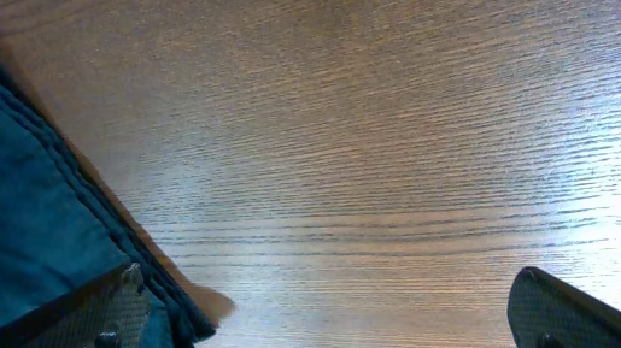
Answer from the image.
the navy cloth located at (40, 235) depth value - 272 mm
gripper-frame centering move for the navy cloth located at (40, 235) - Left by 203 mm, then down by 101 mm
